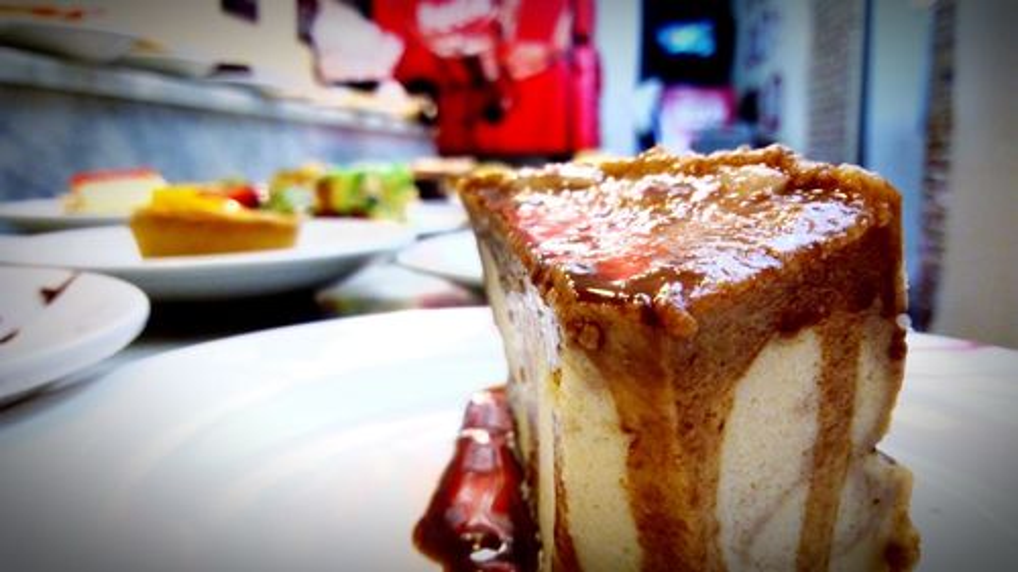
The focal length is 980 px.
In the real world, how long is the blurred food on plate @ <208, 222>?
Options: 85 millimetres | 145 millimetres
85 millimetres

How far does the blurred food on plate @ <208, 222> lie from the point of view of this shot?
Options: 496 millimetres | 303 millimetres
496 millimetres

